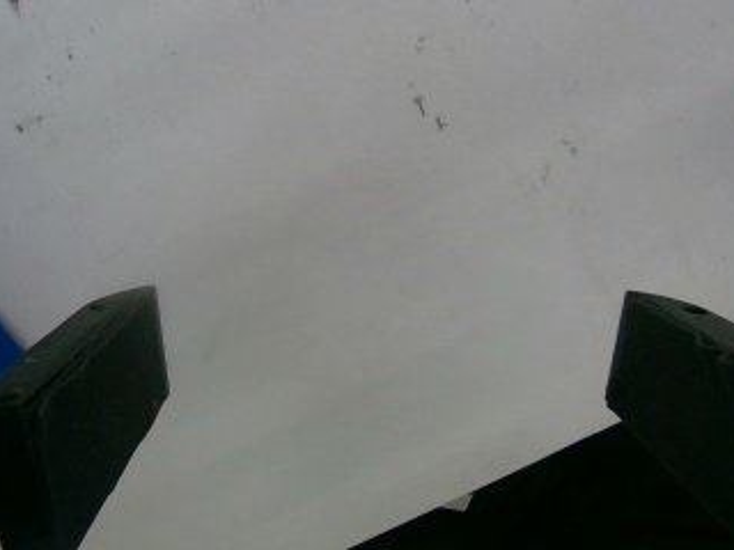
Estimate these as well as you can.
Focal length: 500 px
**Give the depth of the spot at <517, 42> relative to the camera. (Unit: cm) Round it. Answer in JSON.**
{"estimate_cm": 18}

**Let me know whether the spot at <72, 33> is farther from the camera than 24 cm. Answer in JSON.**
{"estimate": false}

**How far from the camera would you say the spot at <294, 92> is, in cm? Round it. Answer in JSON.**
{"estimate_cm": 18}

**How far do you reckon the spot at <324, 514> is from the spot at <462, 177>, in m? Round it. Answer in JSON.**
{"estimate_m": 0.16}

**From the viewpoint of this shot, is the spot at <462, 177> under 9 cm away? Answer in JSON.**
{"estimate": false}

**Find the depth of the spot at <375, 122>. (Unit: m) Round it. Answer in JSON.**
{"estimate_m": 0.18}

